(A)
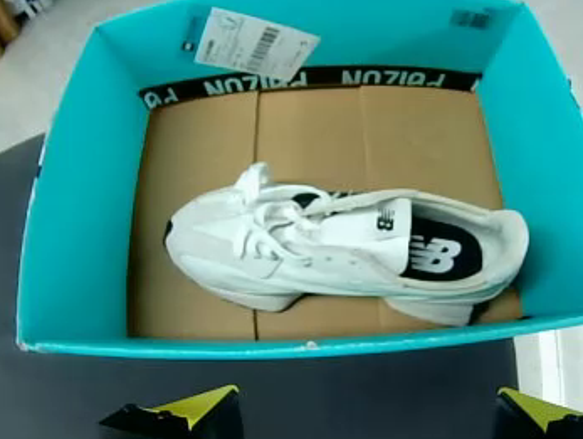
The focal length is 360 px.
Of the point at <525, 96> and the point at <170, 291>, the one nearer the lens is the point at <525, 96>.
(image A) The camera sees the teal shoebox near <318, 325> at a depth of 30.4cm.
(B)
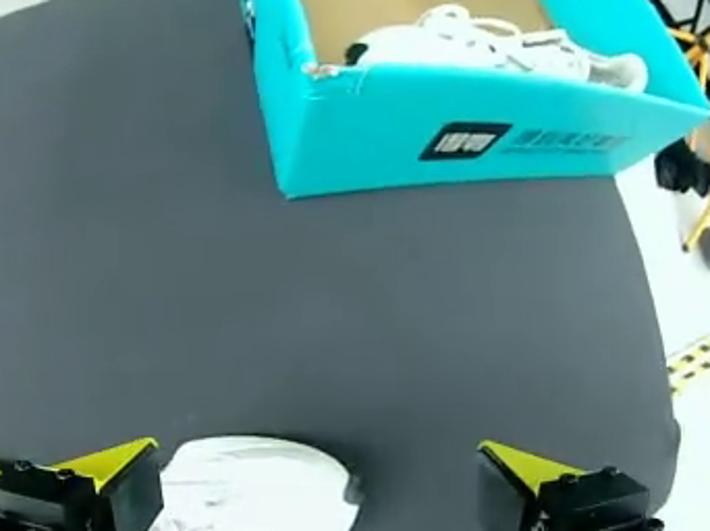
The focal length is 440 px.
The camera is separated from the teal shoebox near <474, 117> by 26.6cm.
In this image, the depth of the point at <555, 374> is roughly 36.1cm.
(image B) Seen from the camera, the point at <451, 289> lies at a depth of 35.4cm.
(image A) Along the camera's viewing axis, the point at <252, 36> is 31.3cm out.
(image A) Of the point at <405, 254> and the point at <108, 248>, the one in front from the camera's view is the point at <405, 254>.
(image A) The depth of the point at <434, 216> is 26.3cm.
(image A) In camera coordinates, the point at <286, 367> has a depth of 30.1cm.
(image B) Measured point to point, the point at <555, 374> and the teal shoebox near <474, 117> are 23.8cm apart.
